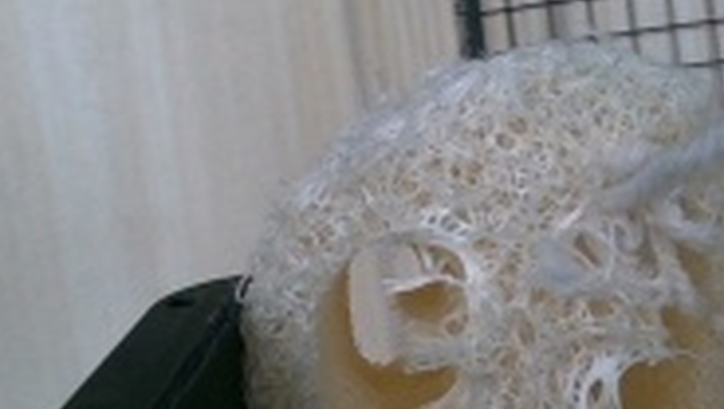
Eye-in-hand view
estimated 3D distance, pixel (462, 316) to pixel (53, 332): 0.236 metres
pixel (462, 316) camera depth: 0.074 metres
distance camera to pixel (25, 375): 0.282 metres
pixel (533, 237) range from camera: 0.070 metres
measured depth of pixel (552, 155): 0.069 metres
